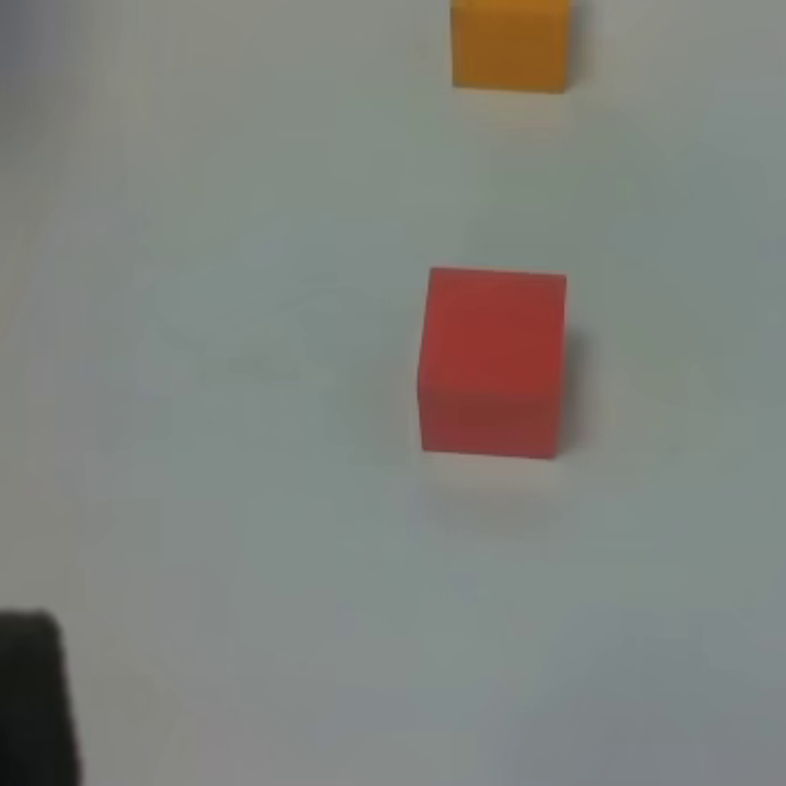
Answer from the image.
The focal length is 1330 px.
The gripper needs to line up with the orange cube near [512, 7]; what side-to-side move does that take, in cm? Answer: 1.9 cm to the right.
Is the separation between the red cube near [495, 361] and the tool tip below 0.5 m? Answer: Yes.
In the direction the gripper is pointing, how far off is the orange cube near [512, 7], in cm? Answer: 35.7 cm.
